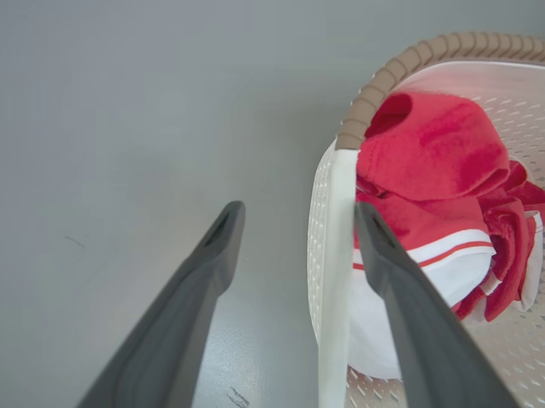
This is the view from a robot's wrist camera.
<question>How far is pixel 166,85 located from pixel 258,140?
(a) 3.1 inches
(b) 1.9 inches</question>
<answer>(a) 3.1 inches</answer>
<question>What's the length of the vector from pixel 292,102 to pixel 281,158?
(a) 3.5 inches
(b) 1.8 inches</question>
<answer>(b) 1.8 inches</answer>
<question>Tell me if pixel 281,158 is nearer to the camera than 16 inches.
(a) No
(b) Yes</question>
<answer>(b) Yes</answer>
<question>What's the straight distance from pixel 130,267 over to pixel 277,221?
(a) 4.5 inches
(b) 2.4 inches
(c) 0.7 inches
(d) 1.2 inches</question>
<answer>(a) 4.5 inches</answer>
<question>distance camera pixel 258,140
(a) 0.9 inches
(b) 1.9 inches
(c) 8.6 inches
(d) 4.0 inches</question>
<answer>(c) 8.6 inches</answer>
